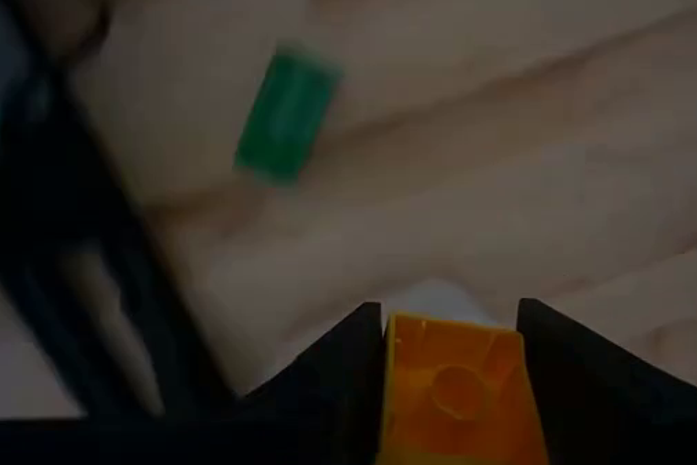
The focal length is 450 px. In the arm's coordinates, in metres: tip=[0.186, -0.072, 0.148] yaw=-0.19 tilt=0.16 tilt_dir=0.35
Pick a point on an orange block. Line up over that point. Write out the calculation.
Orange block: at (454, 396)
Spot straight below the gripper: (452, 318)
Gap right in the picture: about -0.005 m
Gap up in the picture: about -0.006 m
Picture right, in the arm's axes = (cos(yaw), sin(yaw)) = (cos(-0.19), sin(-0.19)) = (0.982, -0.189)
Picture up, in the arm's axes = (-sin(yaw), cos(yaw)) = (0.189, 0.982)
Move = gap right * picture right + gap up * picture up = -0.005 * (0.982, -0.189) + (-0.006) * (0.189, 0.982) = (-0.006, -0.005) m
Goal = tip + move = (0.186, -0.072) + (-0.006, -0.005) = (0.180, -0.077) m
Length of the move = sqrt((-0.006)^2 + (-0.005)^2) = 0.008 m
Lined up to begin with (within 0.02 m)? 0.008 < 0.02, so yes
